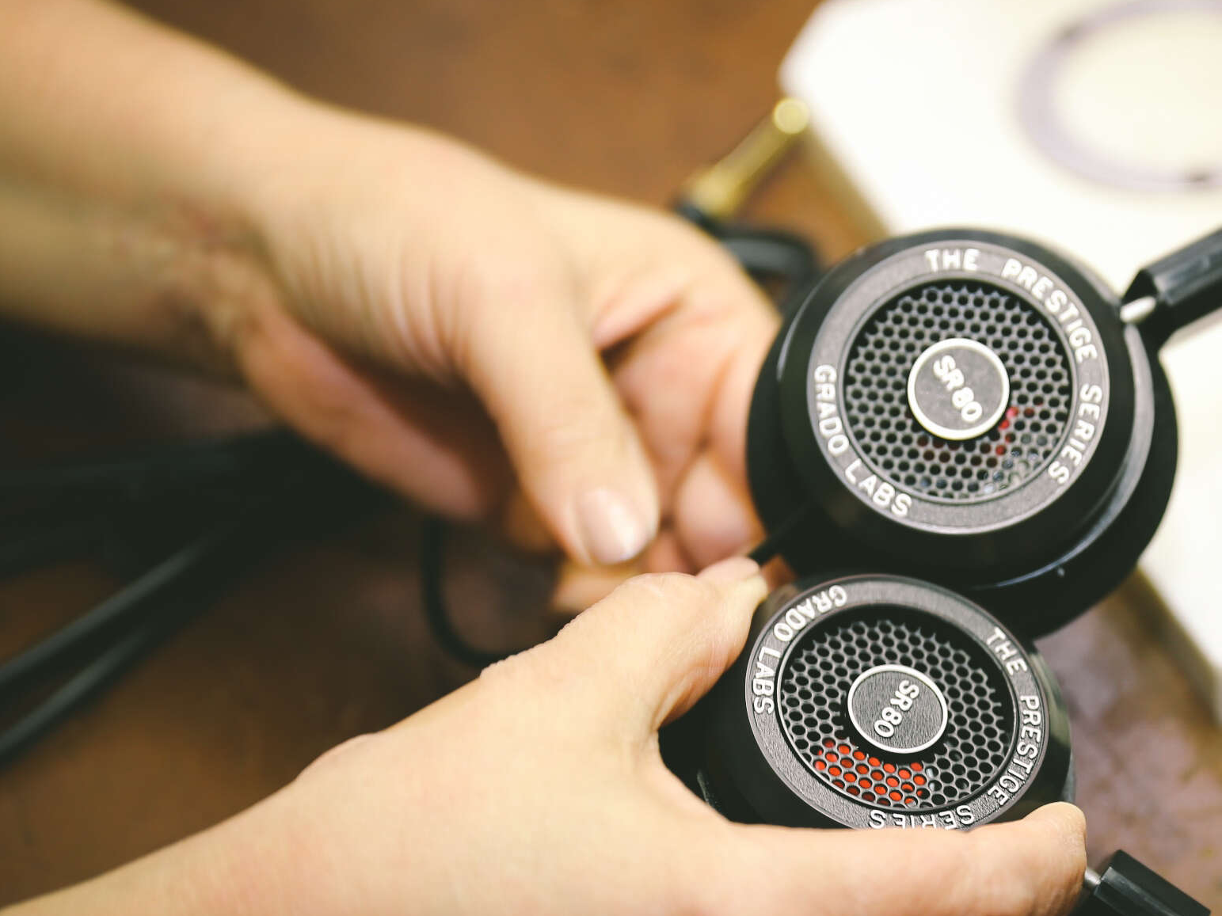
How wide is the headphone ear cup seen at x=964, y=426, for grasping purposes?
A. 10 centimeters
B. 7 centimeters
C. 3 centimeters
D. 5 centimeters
B
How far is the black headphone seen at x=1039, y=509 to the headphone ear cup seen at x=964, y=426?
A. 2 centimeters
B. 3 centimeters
A
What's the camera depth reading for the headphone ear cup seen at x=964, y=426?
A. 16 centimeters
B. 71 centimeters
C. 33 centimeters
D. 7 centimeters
C
